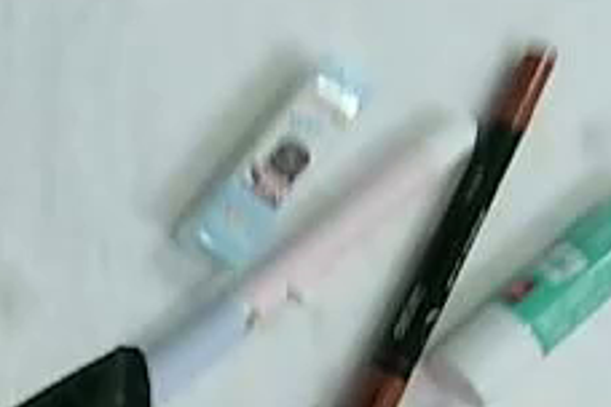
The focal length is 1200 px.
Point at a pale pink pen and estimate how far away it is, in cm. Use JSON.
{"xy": [422, 164], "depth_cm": 31.6}
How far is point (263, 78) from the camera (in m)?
0.312
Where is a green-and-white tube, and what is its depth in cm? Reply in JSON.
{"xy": [537, 311], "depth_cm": 31.8}
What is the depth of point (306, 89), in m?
0.313
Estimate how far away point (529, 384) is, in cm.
32.2
